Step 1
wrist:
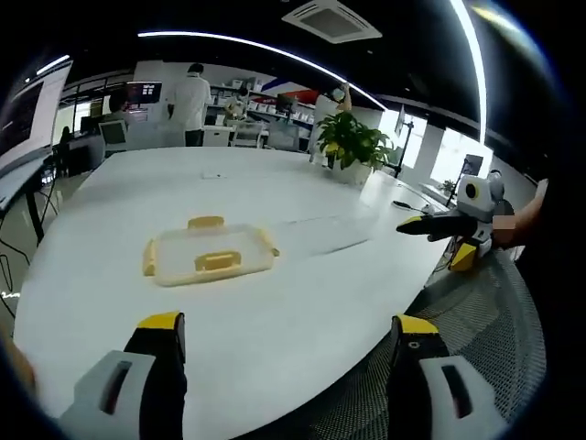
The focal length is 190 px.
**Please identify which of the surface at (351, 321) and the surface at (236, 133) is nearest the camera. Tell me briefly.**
The nearer one is the surface at (351, 321).

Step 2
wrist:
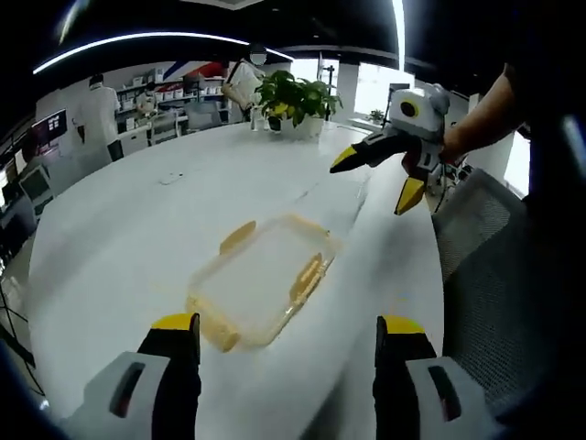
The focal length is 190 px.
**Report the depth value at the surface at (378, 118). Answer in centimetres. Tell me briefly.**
365 cm, roughly.

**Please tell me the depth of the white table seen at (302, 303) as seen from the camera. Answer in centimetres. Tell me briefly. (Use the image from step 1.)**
Somewhere near 24 cm.

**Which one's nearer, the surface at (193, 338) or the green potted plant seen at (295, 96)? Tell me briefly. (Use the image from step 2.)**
Pretty sure it's the surface at (193, 338).

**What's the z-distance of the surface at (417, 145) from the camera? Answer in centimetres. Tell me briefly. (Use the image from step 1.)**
Estimated at 448 cm.

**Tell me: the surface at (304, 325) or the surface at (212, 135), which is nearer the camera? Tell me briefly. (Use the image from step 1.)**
Pretty sure it's the surface at (304, 325).

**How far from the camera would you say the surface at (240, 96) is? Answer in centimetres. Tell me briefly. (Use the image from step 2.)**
About 128 cm from the camera.

